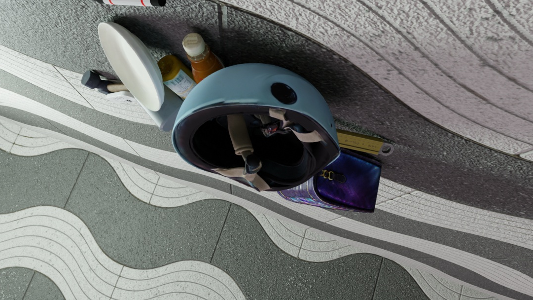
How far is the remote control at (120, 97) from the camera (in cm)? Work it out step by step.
Edge pixels: (105, 96), (135, 98)
True size across the view: about 7.1 cm
Size in pixels = sqrt((135 - 105)^2 + (98 - 96)^2) = 30 px
Focal length: about 450 px
Distance from the camera = focal length * true size / size in pixels = 450 * 7.1 / 30 = 106.5 cm
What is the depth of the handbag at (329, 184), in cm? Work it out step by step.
Edge pixels: (277, 191), (375, 209)
True size across the view: about 22.7 cm
Size in pixels = sqrt((375 - 277)^2 + (209 - 191)^2) = 100 px
Distance from the camera = focal length * true size / size in pixels = 450 * 22.7 / 100 = 102.2 cm
